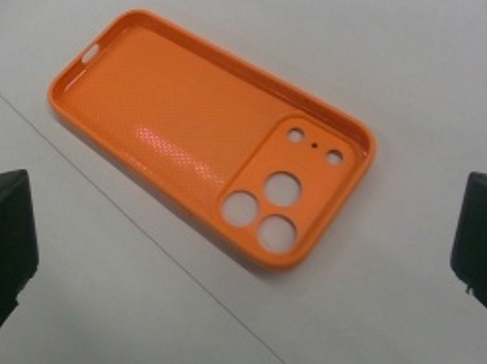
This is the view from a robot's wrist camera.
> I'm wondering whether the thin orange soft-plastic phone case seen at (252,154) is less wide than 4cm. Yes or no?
no
